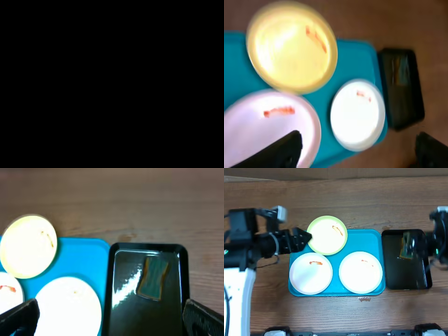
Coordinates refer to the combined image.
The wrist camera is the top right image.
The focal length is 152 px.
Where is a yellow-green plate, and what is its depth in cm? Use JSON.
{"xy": [292, 46], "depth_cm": 32.9}
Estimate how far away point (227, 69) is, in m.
0.266
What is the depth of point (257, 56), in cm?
27.5
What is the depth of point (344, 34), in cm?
42.6
